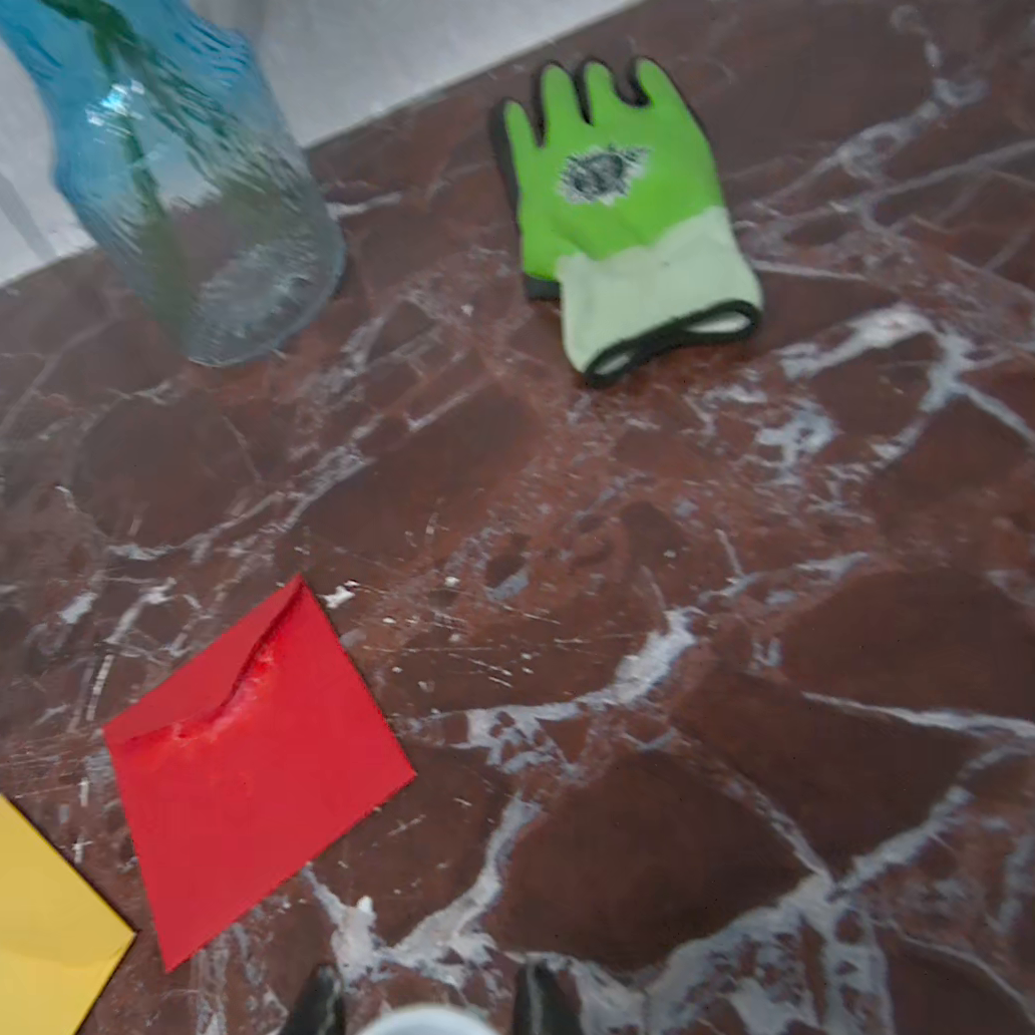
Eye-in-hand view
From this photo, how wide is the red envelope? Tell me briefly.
Something like 10.9 centimetres.
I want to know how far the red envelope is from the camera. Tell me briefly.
Approximately 26.7 centimetres.
